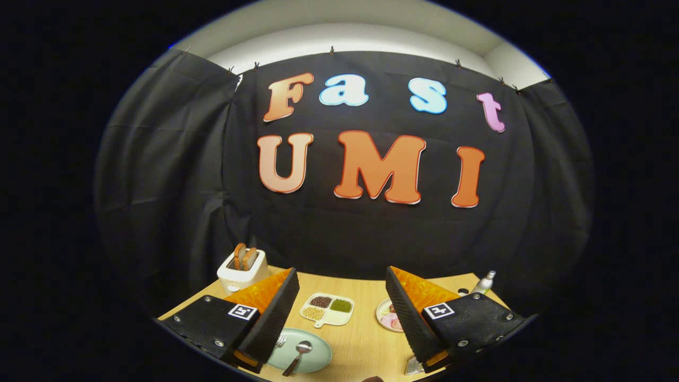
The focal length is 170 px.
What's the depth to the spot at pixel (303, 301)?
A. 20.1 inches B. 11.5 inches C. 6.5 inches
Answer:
A. 20.1 inches
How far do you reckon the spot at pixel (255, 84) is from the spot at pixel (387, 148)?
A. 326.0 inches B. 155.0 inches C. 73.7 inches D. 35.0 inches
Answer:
D. 35.0 inches
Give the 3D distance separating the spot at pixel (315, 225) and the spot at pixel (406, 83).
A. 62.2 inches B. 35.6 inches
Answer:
B. 35.6 inches
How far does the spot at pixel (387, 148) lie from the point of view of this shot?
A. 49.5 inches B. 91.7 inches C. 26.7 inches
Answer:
C. 26.7 inches
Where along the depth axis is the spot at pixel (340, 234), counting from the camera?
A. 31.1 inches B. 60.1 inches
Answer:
A. 31.1 inches
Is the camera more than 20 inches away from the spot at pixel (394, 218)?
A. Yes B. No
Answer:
A. Yes
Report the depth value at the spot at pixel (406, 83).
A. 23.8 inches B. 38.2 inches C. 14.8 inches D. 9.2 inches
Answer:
A. 23.8 inches
